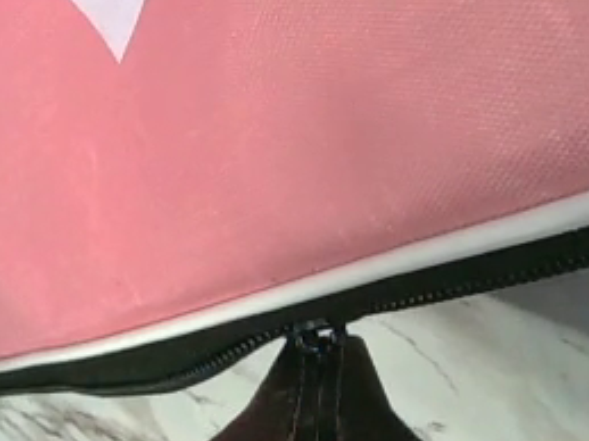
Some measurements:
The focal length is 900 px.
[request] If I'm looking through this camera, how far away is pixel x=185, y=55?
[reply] Maybe 14.1 centimetres.
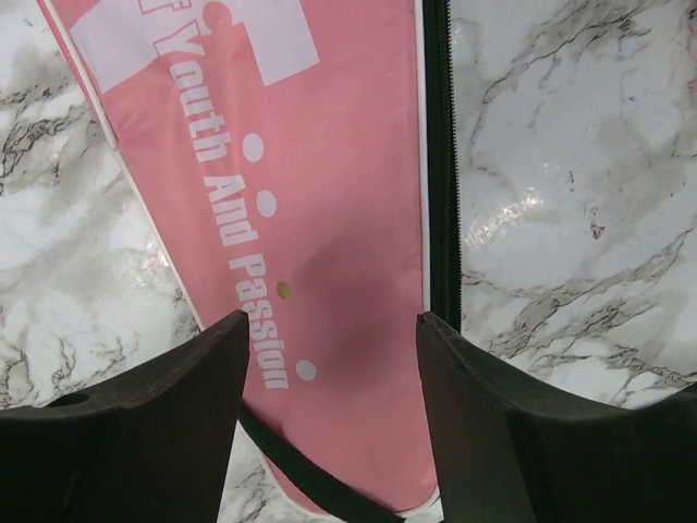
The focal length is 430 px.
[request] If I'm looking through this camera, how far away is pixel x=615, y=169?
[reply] Maybe 21.0 centimetres.
